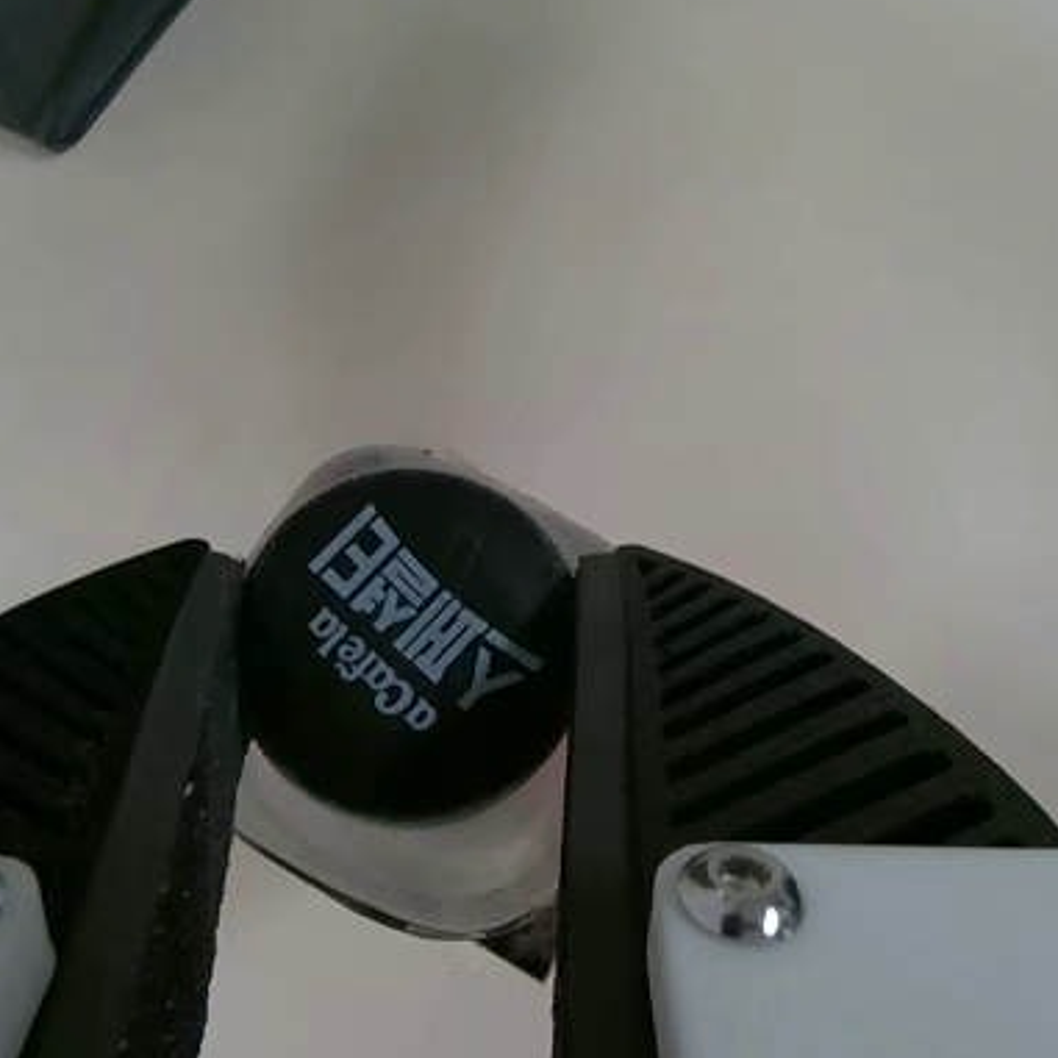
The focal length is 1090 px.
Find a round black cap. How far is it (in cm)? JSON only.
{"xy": [409, 601], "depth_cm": 11.8}
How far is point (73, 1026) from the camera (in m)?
0.066
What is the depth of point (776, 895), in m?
0.067
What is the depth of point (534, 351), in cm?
38.7
